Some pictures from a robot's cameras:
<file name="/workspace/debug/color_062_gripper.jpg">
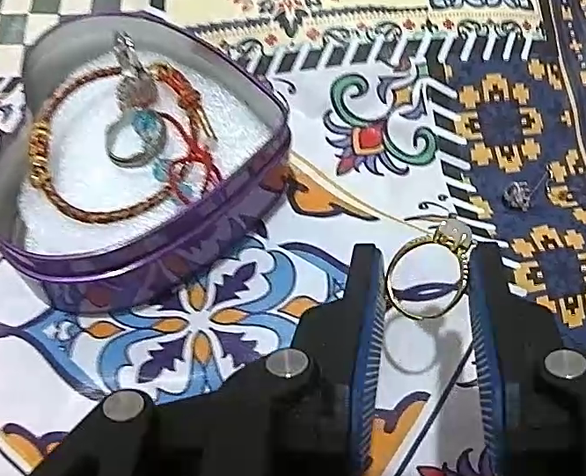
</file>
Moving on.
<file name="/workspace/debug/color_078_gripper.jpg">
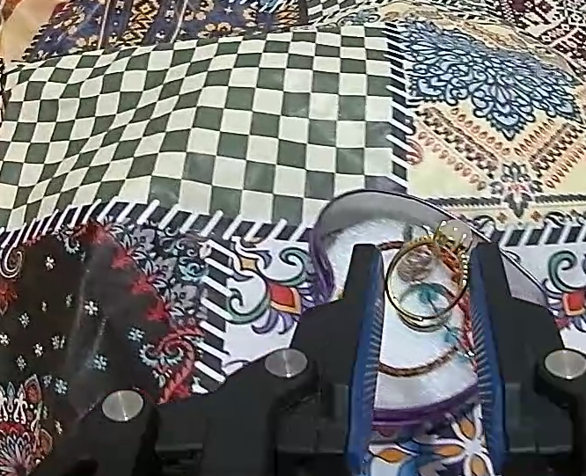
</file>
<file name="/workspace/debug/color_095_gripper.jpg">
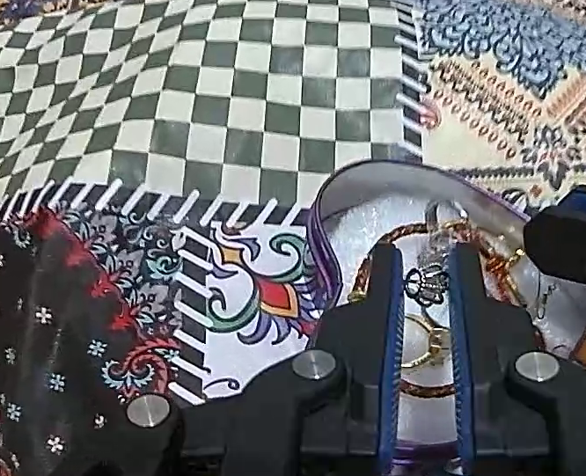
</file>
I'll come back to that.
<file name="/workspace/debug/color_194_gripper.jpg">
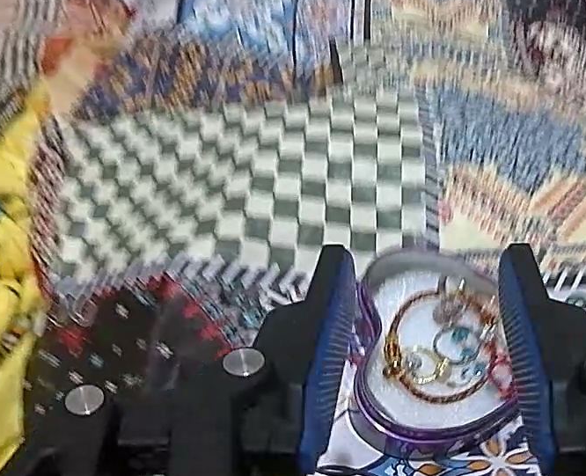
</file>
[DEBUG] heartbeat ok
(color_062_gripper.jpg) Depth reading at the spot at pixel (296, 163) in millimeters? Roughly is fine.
The picture puts the spot at pixel (296, 163) at a depth of 200 mm.
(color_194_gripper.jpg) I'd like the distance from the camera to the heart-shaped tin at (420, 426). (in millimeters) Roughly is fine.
The z-distance from the camera to the heart-shaped tin at (420, 426) is 219 mm.
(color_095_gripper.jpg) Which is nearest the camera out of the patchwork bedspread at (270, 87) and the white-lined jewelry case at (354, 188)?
Of the two, the patchwork bedspread at (270, 87) and the white-lined jewelry case at (354, 188), the one nearest the camera is the white-lined jewelry case.
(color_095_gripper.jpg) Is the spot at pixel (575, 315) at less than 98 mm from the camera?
No.
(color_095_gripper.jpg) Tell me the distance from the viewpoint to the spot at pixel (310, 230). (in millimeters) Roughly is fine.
The spot at pixel (310, 230) has a depth from the camera of 170 mm.
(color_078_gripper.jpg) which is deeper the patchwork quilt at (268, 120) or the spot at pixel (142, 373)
In terms of distance to the camera, between the patchwork quilt at (268, 120) and the spot at pixel (142, 373) the larger belongs to the patchwork quilt at (268, 120).
